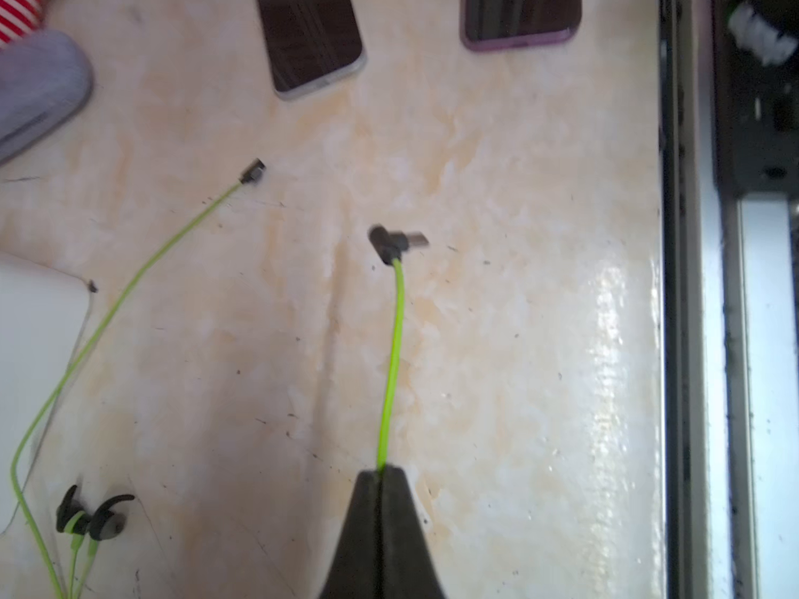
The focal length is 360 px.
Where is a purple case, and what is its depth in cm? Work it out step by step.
Position in the image: (520, 8)
Edges: (460, 10), (581, 10)
Size in pixels = 581 - 460 = 121 px
Physical size: about 7.3 cm
Distance = focal length * physical size / size in pixels = 360 * 7.3 / 121 = 21.7 cm
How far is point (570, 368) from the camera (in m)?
0.193
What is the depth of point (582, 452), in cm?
18.5
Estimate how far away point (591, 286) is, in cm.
19.7
